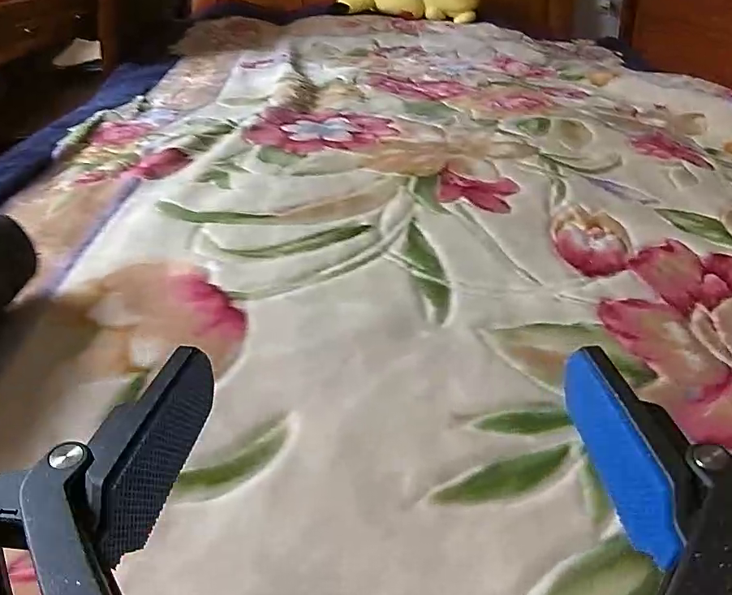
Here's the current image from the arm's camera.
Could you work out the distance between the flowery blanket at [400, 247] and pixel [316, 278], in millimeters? 80mm
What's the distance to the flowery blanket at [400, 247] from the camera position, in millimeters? 406mm
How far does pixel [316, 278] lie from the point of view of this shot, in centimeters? 36.6cm
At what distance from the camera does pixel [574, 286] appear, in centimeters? 37.3cm
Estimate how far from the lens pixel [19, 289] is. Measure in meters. 0.303m
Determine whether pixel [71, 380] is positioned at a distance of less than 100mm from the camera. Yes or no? no
